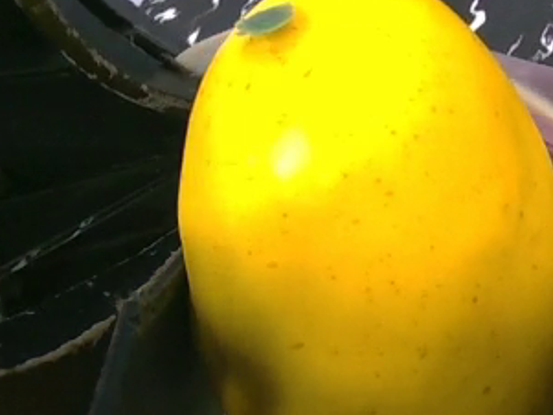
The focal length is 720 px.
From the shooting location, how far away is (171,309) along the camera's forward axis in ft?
0.351

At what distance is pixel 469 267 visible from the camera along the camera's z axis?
0.092 m

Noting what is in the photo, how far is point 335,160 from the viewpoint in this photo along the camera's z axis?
0.090 m

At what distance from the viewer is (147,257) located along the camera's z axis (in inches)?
4.61

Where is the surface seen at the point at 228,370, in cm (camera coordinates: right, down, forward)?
(-0.6, 2.3, 10.7)

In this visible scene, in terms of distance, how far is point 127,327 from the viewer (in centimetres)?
9.2

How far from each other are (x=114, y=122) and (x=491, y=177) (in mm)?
72

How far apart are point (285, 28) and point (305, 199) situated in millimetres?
25

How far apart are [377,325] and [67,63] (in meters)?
0.068

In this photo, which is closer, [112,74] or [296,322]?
[296,322]

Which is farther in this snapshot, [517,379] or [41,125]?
[41,125]

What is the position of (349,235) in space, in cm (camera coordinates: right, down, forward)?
(0.9, 0.3, 9.0)

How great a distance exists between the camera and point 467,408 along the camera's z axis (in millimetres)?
98

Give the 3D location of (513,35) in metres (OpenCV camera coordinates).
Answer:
(0.135, -0.098, 0.391)

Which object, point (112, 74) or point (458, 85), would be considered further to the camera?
point (112, 74)

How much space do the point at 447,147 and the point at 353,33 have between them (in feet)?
0.066

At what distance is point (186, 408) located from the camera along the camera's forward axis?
0.380ft

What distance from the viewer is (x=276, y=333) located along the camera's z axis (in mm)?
96

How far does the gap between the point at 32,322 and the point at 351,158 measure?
4.3 centimetres

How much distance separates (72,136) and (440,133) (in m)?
0.069

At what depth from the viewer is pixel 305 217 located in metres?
0.091
